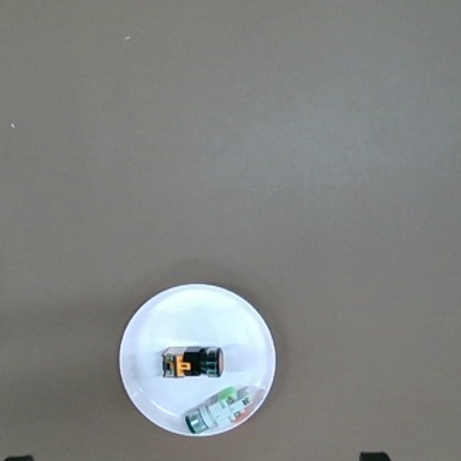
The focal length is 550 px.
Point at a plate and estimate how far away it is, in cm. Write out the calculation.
Location: (204, 316)
Edge pixels: (119, 360), (275, 360)
Size in the image = 275 - 119 = 156 px
Actual size ~ 18.4 cm
Depth = focal length * actual size / size in the image = 550 * 18.4 / 156 = 64.9 cm
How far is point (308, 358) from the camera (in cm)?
66.2
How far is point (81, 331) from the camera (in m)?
0.659
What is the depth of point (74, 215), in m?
0.644
